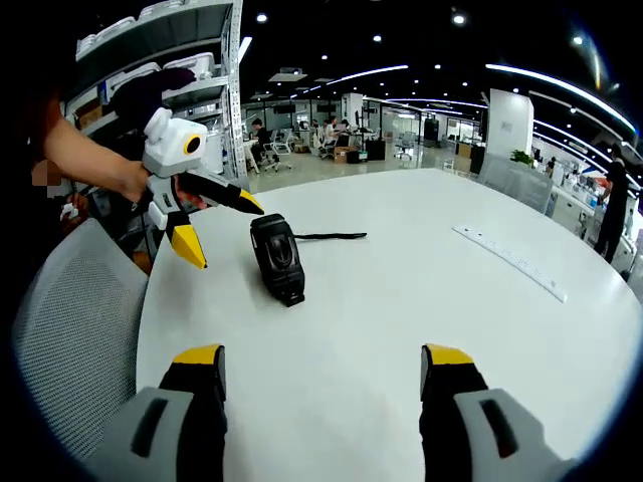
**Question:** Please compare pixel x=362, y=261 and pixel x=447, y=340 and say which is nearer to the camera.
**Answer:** Pixel x=447, y=340.

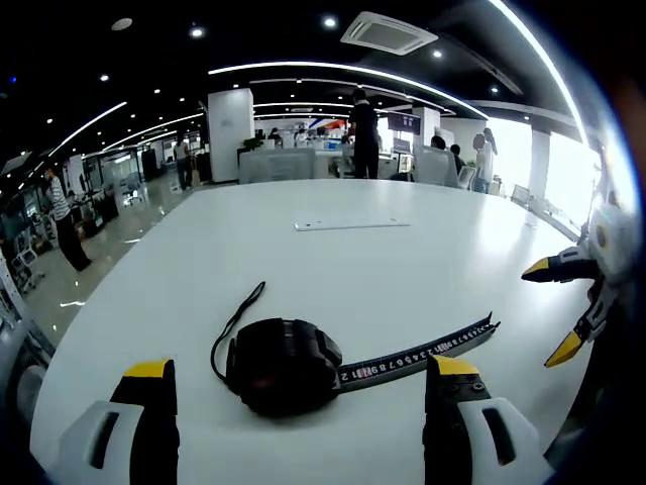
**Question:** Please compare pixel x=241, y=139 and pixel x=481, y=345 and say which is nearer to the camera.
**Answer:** Pixel x=481, y=345.

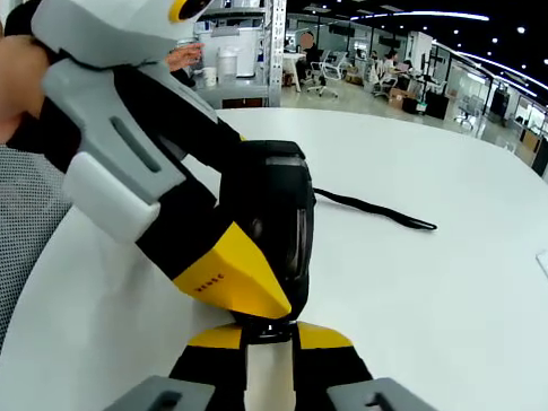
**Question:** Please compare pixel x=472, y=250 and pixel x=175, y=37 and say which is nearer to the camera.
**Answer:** Pixel x=175, y=37.

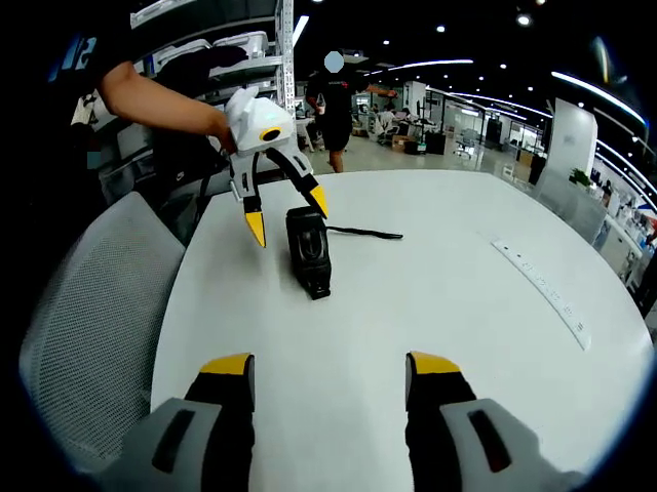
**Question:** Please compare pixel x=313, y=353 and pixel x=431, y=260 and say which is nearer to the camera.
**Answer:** Pixel x=313, y=353.

